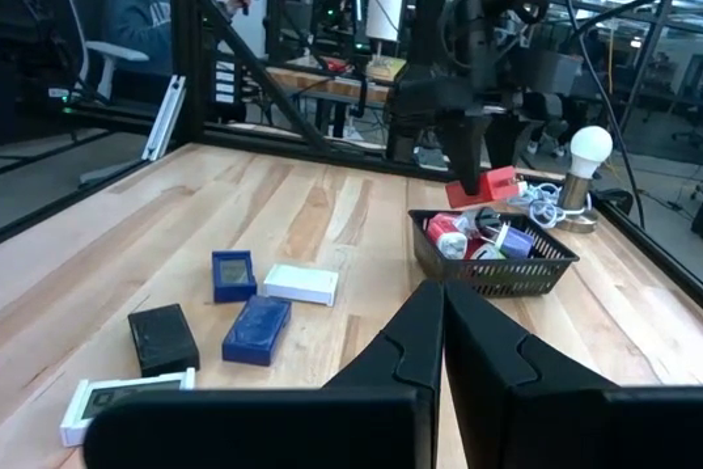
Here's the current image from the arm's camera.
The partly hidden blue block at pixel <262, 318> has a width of 3.5 cm.
